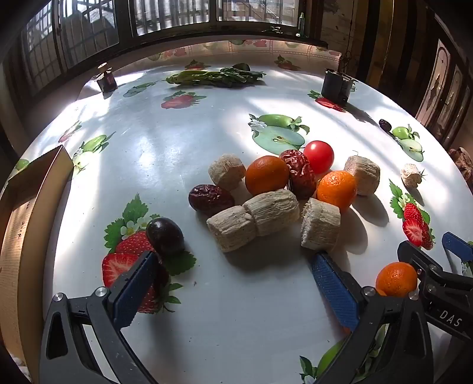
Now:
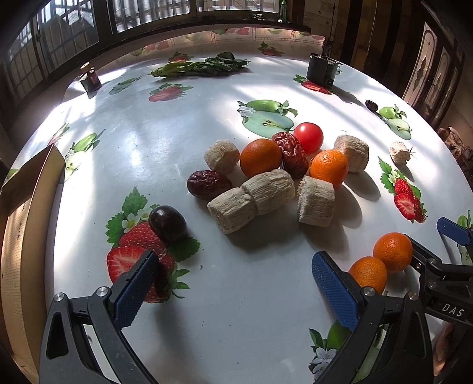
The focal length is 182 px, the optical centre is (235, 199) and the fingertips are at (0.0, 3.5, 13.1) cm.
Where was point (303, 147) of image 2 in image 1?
[312, 167]
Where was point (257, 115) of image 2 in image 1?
[269, 129]
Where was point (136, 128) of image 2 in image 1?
[145, 133]
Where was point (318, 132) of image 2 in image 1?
[328, 152]
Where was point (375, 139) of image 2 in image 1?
[387, 160]
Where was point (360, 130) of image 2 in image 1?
[372, 150]
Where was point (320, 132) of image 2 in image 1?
[331, 151]
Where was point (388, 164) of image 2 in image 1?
[399, 187]
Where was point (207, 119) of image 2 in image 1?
[217, 130]
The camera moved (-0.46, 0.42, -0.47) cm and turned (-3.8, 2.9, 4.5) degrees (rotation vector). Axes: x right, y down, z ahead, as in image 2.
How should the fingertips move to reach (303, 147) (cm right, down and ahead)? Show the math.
Same point in image 1: (312, 167)
Lens distortion: small
With the camera's turn undone = (312, 167) rotated by (3.8, -2.9, -4.5) degrees = (299, 150)
Shift in x = 299 - 303 = -4 px, too small to triangulate
Estimated depth: about 15.2 cm
Right of the camera: about 6.1 cm
Down from the camera: about -4.6 cm
From the fingertips = (right, down, depth) - fingertips = (6.1, -4.6, 15.2) - (0.0, 3.5, 13.1) = (6.1, -8.1, 2.1) cm
Between the fingers? no
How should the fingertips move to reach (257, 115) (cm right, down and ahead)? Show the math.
Same point in image 1: (269, 129)
Lens distortion: small
With the camera's turn undone = (269, 129) rotated by (3.8, -2.9, -4.5) degrees = (254, 113)
Shift in x = 254 - 257 = -3 px, too small to triangulate
Estimated depth: about 20.2 cm
Right of the camera: about 2.7 cm
Down from the camera: about -10.2 cm
From the fingertips = (right, down, depth) - fingertips = (2.7, -10.2, 20.2) - (0.0, 3.5, 13.1) = (2.7, -13.7, 7.1) cm
Between the fingers? no
